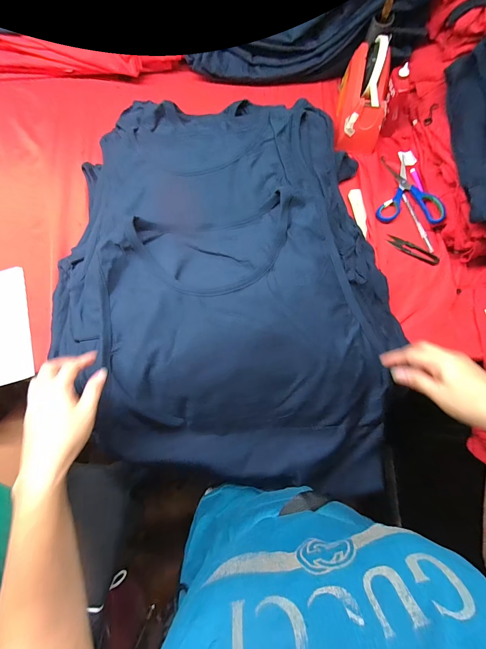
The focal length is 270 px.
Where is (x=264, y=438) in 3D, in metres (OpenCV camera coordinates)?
(0.040, 0.210, 0.499)

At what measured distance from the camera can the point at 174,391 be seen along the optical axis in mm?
426

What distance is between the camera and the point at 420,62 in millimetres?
569

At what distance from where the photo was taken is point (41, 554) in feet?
0.807

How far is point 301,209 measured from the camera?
0.441 m

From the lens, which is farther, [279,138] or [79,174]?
[79,174]

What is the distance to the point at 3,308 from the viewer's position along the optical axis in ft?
1.514

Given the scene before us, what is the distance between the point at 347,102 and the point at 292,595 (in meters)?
0.752

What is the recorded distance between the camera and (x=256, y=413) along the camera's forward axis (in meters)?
0.469

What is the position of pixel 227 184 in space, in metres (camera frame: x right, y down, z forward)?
(-0.026, -0.238, 0.460)

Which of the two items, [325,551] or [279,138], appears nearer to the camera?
[325,551]

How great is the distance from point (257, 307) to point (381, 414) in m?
0.286

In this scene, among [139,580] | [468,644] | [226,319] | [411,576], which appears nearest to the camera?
[468,644]

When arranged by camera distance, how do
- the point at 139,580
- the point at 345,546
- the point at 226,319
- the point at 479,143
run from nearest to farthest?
the point at 345,546 < the point at 226,319 < the point at 479,143 < the point at 139,580

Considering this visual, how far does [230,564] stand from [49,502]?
17.9 cm

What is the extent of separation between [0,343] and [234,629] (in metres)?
0.510

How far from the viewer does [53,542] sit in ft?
0.839

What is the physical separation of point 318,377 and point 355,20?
0.675 meters

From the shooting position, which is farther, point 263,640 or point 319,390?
point 319,390

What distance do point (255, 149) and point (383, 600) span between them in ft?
1.880

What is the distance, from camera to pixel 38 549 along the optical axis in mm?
245

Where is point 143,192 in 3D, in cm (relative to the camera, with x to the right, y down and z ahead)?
(-16.8, -22.3, 45.8)

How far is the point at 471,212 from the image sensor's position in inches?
17.24
